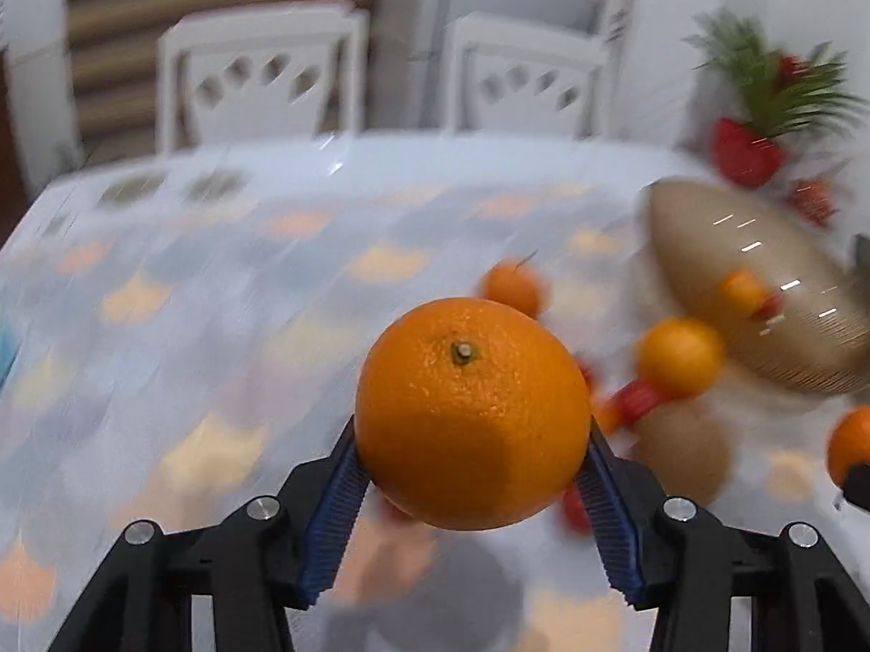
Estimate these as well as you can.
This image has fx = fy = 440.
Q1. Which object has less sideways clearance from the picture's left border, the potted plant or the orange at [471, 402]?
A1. the orange

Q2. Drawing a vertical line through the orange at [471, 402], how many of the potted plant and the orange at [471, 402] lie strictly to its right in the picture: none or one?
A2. one

